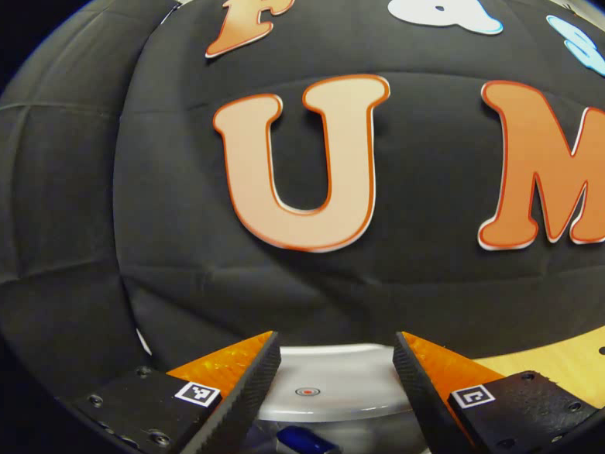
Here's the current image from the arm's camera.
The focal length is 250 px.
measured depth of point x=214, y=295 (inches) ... 20.9
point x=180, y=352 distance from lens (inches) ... 22.0
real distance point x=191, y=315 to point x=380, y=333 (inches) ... 18.1
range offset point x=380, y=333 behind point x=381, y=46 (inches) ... 6.1
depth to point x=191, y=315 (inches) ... 21.9
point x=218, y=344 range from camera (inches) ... 22.4
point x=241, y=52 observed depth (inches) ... 16.0
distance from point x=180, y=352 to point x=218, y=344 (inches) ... 5.4
